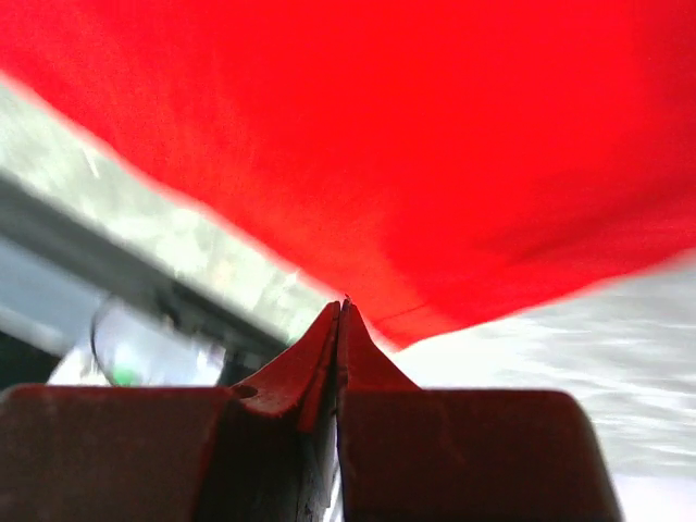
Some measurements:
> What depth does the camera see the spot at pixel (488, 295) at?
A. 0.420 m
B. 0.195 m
B
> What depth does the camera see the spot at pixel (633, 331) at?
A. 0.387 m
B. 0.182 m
B
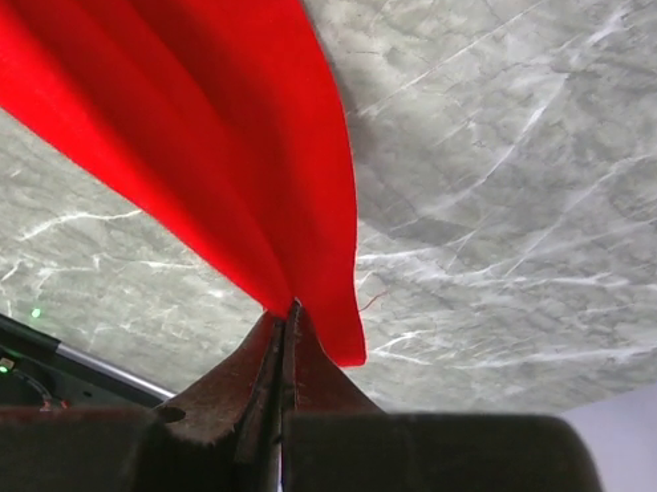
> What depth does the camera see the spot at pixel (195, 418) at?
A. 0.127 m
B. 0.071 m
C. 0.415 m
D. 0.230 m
B
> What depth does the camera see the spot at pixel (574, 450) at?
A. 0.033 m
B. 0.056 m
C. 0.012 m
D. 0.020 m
A
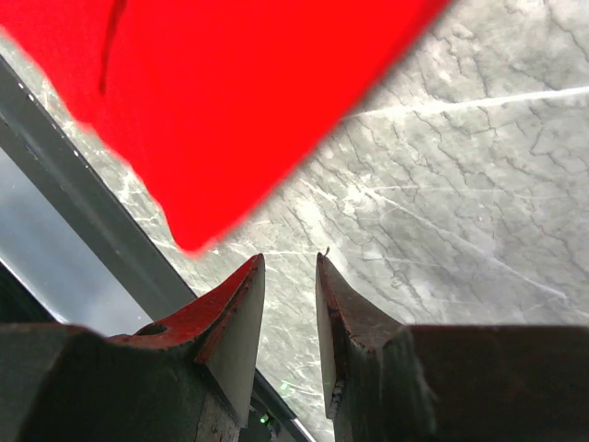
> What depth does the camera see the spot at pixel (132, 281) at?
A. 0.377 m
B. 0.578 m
A
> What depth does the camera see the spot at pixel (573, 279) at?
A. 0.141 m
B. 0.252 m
A
